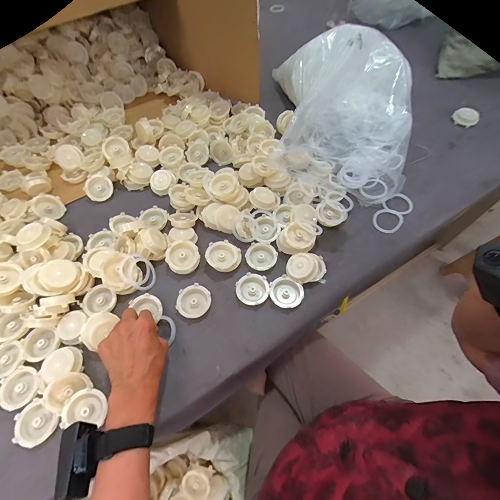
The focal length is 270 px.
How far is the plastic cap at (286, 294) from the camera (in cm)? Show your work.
Endpoints: (269, 292), (304, 292)
Real size ≈ 6.3 cm
Size in the image = 304 - 269 = 35 px
Distance from the camera = focal length × real size / size in the image = 270 × 6.3 / 35 = 48.6 cm
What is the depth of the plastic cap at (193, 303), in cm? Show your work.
Endpoints: (195, 283), (195, 319)
Real size ≈ 6.4 cm
Size in the image = 319 - 283 = 36 px
Distance from the camera = focal length × real size / size in the image = 270 × 6.4 / 36 = 48.0 cm
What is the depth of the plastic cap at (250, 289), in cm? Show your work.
Endpoints: (235, 289), (269, 289)
Real size ≈ 6.1 cm
Size in the image = 269 - 235 = 34 px
Distance from the camera = focal length × real size / size in the image = 270 × 6.1 / 34 = 48.4 cm
